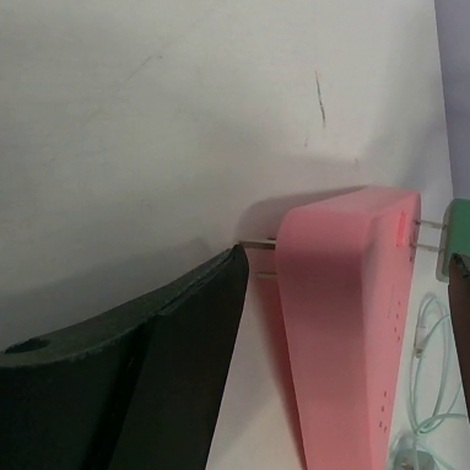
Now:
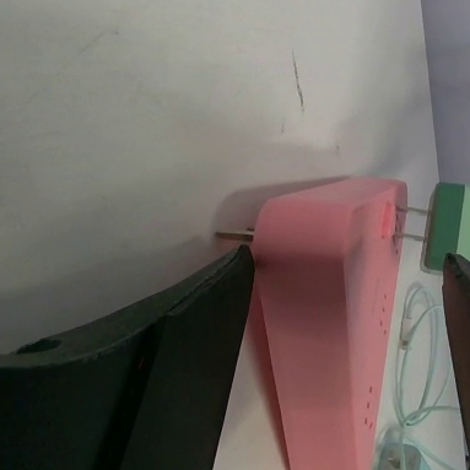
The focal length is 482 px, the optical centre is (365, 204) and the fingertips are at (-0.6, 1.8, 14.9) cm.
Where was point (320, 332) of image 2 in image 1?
[340, 336]
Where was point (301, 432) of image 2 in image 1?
[317, 433]
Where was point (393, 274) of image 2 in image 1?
[407, 281]
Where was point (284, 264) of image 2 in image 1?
[303, 270]
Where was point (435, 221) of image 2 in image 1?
[450, 234]
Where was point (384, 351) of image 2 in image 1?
[398, 357]
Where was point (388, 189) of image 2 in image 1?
[403, 199]
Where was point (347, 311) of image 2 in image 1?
[363, 315]
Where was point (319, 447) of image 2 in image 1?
[335, 448]
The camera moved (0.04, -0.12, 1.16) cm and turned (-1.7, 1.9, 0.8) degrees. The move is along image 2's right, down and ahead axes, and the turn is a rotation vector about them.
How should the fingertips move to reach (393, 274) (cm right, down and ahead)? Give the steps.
Same point in image 1: (407, 281)
Lens distortion: small
Corrected for the turn = (407, 281) rotated by (1.7, -1.9, -0.8) degrees = (392, 266)
Shift in y = 266 − 274 = -8 px, too small to triangulate
Estimated depth ≈ 23.9 cm
Right of the camera = (x − centre x) × depth ÷ focal length = (393 − 365) × 23.9 ÷ 482 = 1.4 cm
Down from the camera = (y − centre y) × depth ÷ focal length = (274 − 204) × 23.9 ÷ 482 = 3.5 cm
Offset = (right, down, depth) − fingertips = (1.4, 3.5, 23.9) − (-0.6, 1.8, 14.9) = (2.0, 1.7, 9.0) cm
Between the fingers? no
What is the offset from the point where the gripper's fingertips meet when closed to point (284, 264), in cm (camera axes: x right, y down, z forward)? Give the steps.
Same point in image 1: (303, 270)
Lens distortion: small
Corrected for the turn = (303, 270) rotated by (1.7, -1.9, -0.8) degrees = (288, 257)
Shift in y = 257 − 264 = -7 px, too small to triangulate
Estimated depth ≈ 15.2 cm
Right of the camera = (x − centre x) × depth ÷ focal length = (284 − 365) × 15.2 ÷ 482 = -2.6 cm
Down from the camera = (y − centre y) × depth ÷ focal length = (264 − 204) × 15.2 ÷ 482 = 1.9 cm
Offset = (right, down, depth) − fingertips = (-2.6, 1.9, 15.2) − (-0.6, 1.8, 14.9) = (-2.0, 0.1, 0.3) cm
Between the fingers? yes
